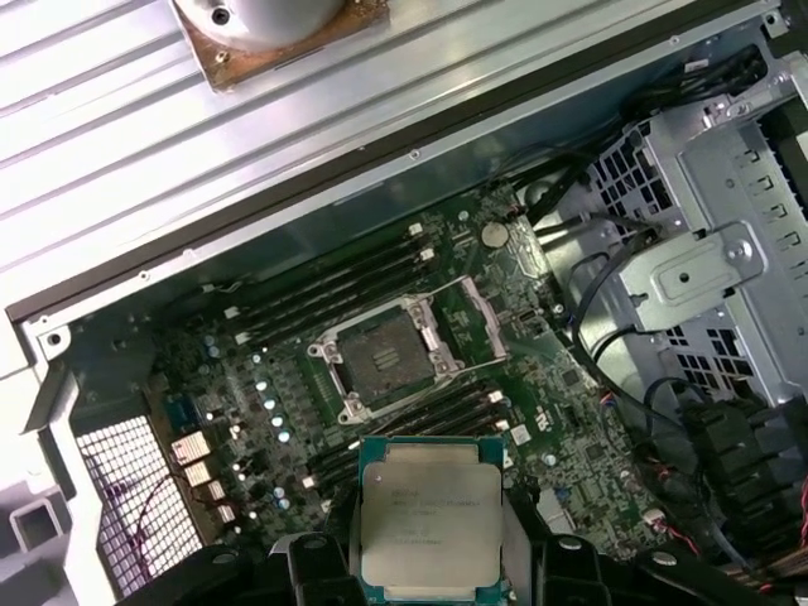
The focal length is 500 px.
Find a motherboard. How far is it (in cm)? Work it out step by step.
Pixel: (422, 328)
Endpoints: (193, 510), (576, 363)
Apparent size = √((576 - 193)² + (510 - 363)²) = 410 px
Actual size ≈ 29.8 cm
Depth = focal length × actual size / apparent size = 500 × 29.8 / 410 = 36.3 cm
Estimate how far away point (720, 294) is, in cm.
30.2
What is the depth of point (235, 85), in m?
0.408
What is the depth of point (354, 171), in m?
0.233
